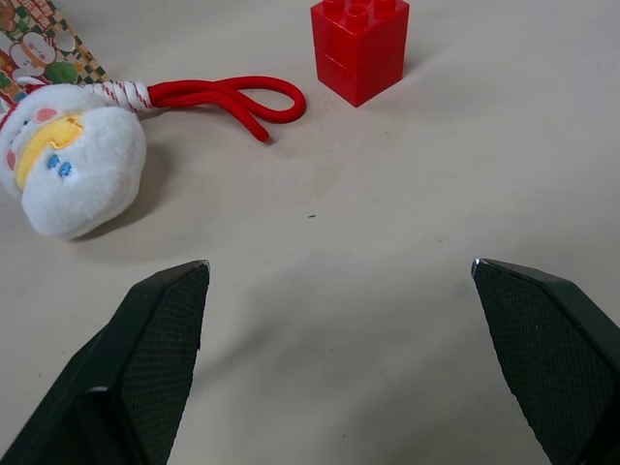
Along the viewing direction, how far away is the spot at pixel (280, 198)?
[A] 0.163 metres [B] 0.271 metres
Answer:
A
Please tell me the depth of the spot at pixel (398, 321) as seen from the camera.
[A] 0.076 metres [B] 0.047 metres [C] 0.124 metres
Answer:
C
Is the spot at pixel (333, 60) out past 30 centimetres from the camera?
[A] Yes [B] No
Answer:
B
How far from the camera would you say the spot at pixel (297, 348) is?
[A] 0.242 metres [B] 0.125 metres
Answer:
B
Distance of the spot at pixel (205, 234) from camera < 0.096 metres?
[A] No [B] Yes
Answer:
A
